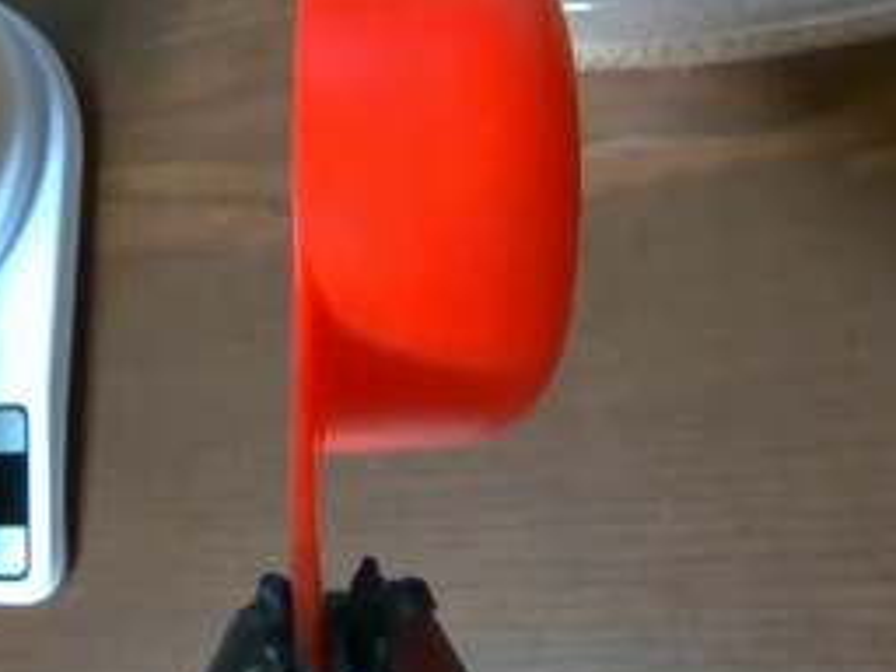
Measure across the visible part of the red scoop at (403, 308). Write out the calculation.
Real size ≈ 2.5 cm
Endpoints: (295, 308), (572, 308)
Apparent size = 572 - 295 = 277 px
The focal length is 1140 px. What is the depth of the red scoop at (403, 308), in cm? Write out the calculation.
Distance = focal length · real size / apparent size = 1140 · 2.5 / 277 = 10.3 cm
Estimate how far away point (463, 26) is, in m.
0.10
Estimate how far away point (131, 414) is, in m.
0.37
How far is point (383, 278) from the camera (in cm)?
9.8
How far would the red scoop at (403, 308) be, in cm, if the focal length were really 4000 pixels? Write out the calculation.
Distance = focal length · real size / apparent size = 4000 · 2.5 / 277 = 36.1 cm
